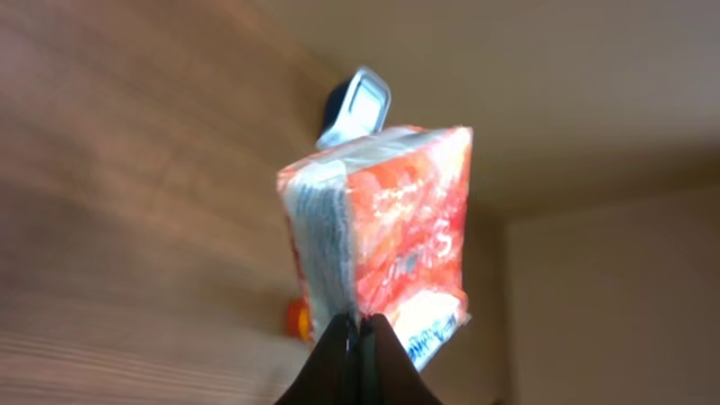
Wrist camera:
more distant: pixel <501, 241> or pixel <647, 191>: pixel <501, 241>
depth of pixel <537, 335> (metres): 0.976
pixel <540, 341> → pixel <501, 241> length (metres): 0.290
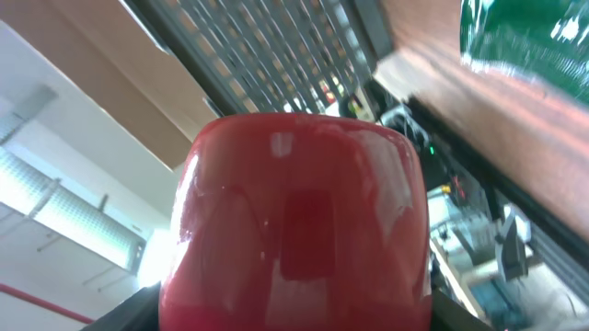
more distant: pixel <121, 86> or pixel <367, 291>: pixel <121, 86>
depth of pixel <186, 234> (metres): 0.067
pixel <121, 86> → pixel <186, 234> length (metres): 0.919
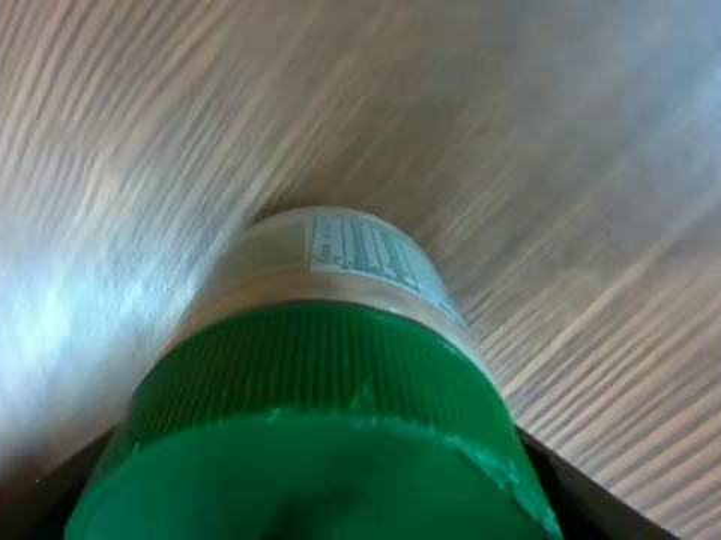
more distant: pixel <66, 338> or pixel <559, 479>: pixel <66, 338>
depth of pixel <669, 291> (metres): 0.142
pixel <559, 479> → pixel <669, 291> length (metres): 0.093
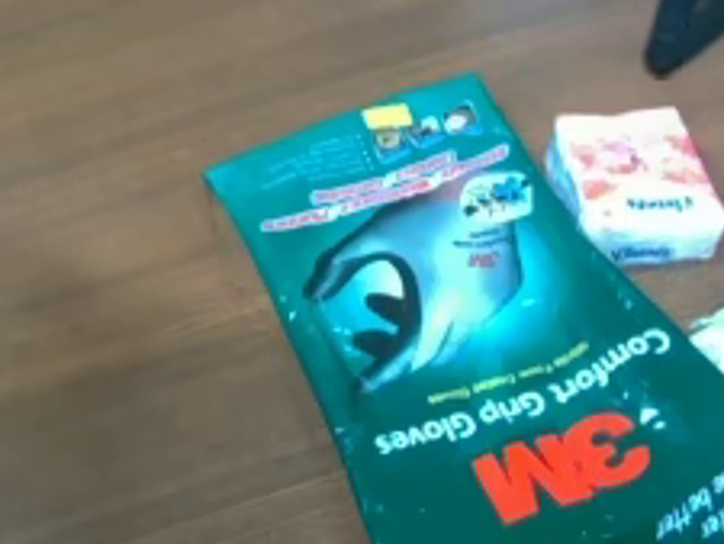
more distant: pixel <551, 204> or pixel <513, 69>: pixel <513, 69>
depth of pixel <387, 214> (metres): 0.471
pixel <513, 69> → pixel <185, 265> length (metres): 0.203
